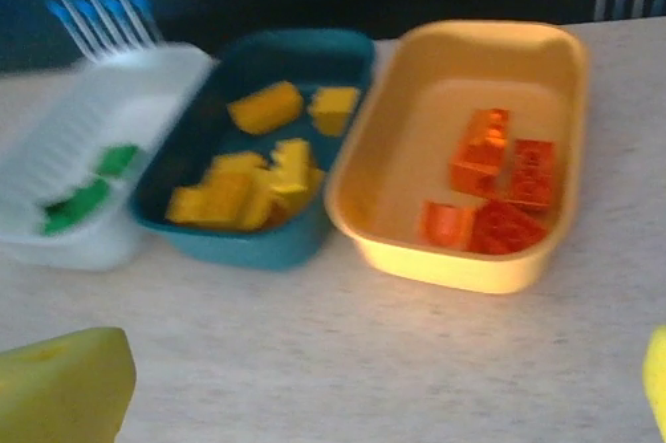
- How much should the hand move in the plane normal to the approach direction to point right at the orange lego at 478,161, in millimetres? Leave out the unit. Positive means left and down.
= [-71, 99]
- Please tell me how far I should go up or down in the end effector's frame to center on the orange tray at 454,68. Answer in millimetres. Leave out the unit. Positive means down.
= 68
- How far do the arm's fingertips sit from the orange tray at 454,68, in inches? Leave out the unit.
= 17
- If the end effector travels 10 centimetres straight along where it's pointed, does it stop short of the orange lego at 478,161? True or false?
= true
